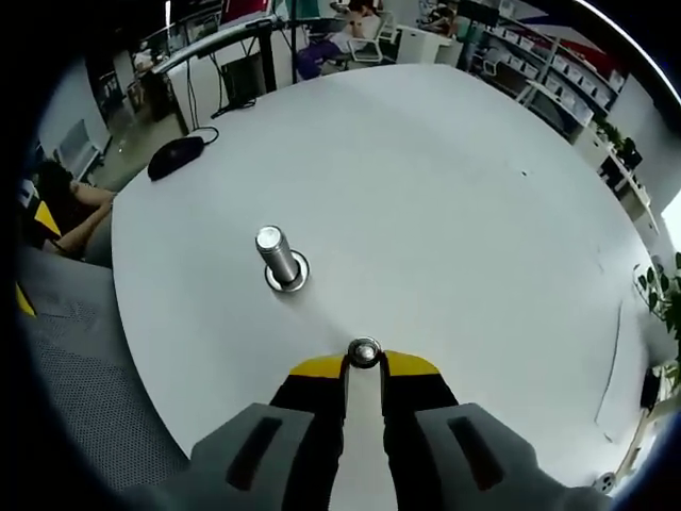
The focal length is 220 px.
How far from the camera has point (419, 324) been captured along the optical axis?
0.174m

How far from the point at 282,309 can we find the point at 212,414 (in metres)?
0.119

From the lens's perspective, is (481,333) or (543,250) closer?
(481,333)

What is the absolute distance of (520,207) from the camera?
0.820 feet

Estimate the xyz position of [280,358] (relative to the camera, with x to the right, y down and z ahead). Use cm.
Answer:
(-5.8, 8.0, 15.4)

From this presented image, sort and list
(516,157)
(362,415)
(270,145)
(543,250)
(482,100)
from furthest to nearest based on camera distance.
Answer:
(482,100) → (516,157) → (270,145) → (543,250) → (362,415)

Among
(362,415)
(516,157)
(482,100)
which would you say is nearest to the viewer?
(362,415)

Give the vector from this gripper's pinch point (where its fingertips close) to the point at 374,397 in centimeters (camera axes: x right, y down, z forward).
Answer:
(0.2, 5.2, 1.7)

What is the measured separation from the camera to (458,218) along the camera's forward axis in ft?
0.745

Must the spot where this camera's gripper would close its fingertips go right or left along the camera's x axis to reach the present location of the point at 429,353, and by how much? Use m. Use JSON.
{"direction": "right", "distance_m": 0.048}

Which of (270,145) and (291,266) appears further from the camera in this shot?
(270,145)

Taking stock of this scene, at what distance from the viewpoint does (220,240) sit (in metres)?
0.197

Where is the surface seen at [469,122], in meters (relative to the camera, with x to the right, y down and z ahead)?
(0.226, -0.263, 0.350)

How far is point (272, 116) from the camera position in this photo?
310 millimetres

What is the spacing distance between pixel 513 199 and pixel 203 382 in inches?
16.37

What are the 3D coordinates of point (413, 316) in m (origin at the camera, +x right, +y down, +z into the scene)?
(0.047, 0.051, 0.176)

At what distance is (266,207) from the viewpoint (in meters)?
0.218

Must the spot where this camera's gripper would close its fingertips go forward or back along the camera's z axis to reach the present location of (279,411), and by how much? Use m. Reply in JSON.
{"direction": "back", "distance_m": 0.073}

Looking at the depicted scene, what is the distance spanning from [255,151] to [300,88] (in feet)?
0.783

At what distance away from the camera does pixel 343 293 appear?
0.182 metres

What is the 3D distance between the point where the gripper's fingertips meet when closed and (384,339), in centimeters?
4.2

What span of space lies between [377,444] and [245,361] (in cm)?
12.3

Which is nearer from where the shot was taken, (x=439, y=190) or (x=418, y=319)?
(x=418, y=319)

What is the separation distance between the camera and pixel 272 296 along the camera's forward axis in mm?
176

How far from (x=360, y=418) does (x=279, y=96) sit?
1.703 feet

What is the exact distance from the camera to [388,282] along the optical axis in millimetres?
189

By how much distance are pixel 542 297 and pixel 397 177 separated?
224 mm
